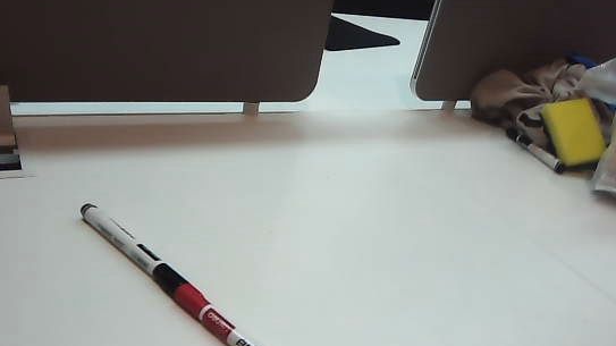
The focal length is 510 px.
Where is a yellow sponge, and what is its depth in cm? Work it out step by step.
Pixel: (571, 124)
Edges: (564, 102), (585, 164)
Apparent span = √((585 − 564)² + (164 − 102)²) = 65 px
Actual span ≈ 10.4 cm
Distance from the camera = focal length × actual span / apparent span = 510 × 10.4 / 65 = 81.6 cm
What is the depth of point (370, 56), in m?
1.202
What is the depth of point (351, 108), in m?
0.885
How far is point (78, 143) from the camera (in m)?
0.611
